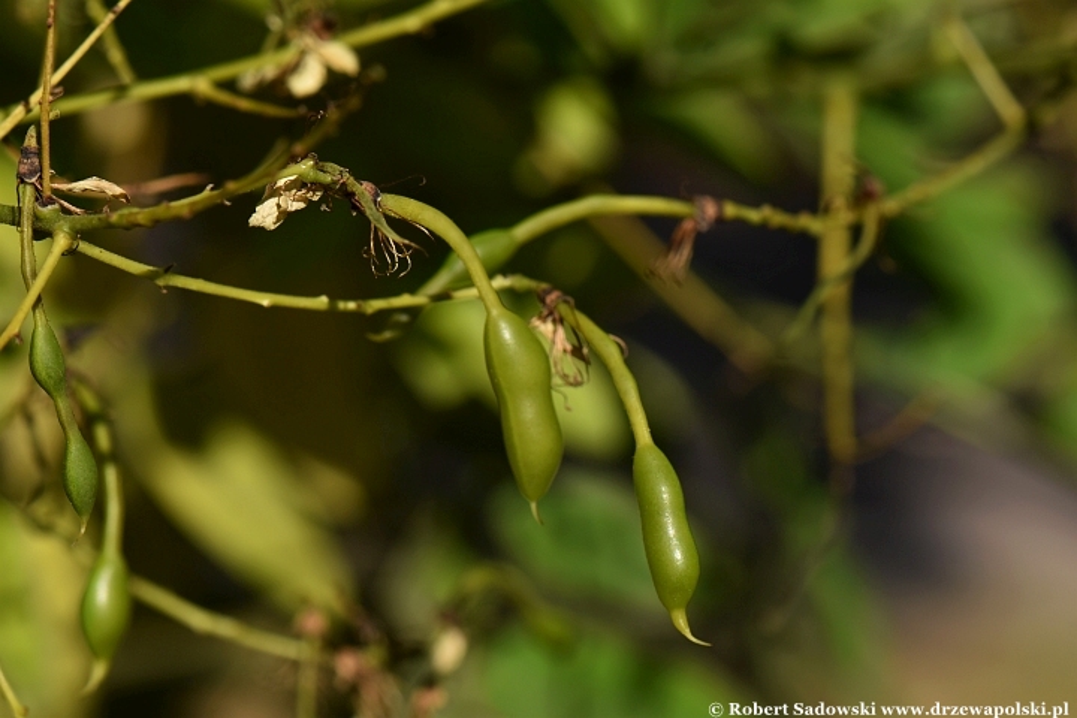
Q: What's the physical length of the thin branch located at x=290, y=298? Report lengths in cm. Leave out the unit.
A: 5
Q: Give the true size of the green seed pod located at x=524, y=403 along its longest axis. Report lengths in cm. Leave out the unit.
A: 2
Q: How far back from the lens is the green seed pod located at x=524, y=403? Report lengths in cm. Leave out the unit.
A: 17
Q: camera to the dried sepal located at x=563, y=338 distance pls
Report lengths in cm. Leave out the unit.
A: 19
